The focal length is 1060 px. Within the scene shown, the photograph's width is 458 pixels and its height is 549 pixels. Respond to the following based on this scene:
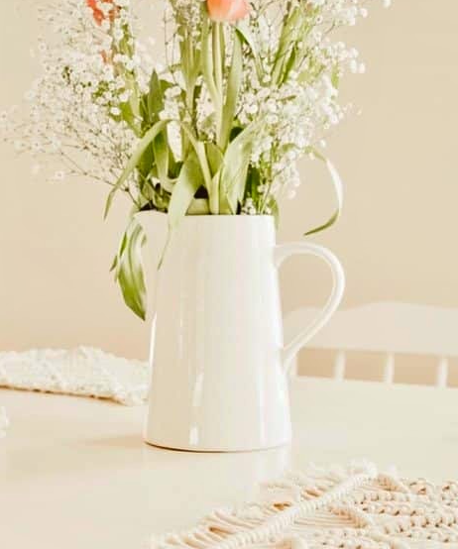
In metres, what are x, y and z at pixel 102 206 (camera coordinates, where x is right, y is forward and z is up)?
(-0.35, 2.94, 0.19)

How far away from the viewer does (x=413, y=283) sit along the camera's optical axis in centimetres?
244

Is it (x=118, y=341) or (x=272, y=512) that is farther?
(x=118, y=341)

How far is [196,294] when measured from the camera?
1.00m

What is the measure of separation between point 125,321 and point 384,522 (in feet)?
7.13

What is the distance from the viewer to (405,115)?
96.2 inches

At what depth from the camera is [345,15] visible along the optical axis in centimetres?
100

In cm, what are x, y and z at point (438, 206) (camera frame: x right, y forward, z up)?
(48, 242, 15)

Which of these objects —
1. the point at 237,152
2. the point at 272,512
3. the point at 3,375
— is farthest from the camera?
the point at 3,375

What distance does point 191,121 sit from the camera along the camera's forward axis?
1000 mm

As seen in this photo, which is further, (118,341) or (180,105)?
(118,341)

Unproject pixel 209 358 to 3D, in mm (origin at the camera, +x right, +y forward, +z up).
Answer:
(-18, 986, -78)

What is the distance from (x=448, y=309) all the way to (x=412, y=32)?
1.03 m

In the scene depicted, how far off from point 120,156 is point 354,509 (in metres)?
0.47

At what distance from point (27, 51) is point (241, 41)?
2184 mm

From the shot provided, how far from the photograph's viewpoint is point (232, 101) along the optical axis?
0.98 metres

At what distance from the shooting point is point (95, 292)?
9.59 feet

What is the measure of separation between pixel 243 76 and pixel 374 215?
4.96ft

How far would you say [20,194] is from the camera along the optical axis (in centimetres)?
306

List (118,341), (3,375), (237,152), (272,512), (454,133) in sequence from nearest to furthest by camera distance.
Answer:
1. (272,512)
2. (237,152)
3. (3,375)
4. (454,133)
5. (118,341)

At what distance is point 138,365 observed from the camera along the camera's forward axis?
1.56 m

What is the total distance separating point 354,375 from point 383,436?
57.1 inches

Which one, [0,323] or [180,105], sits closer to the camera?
[180,105]
